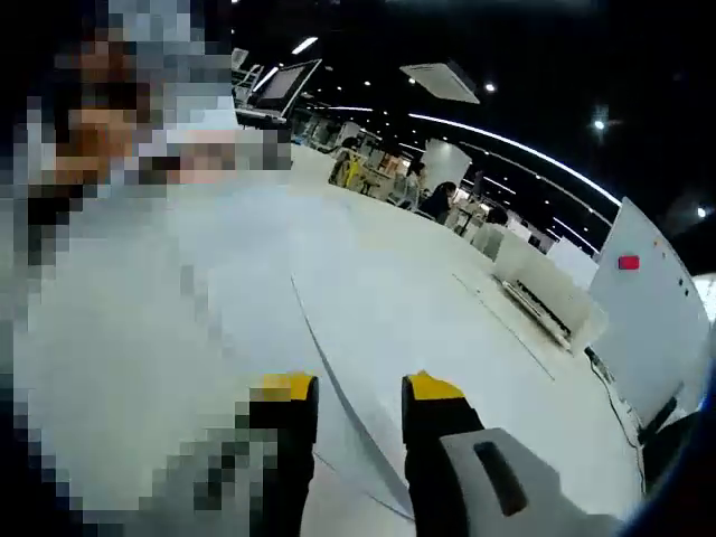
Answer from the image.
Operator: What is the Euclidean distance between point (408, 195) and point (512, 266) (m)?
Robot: 3.062 meters.
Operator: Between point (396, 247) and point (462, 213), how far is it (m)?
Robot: 3.600 meters.
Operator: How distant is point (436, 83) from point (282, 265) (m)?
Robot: 3.831 meters.
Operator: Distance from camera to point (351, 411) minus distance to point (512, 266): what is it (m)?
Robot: -0.479 meters.
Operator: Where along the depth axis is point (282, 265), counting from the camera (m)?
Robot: 0.204 meters.
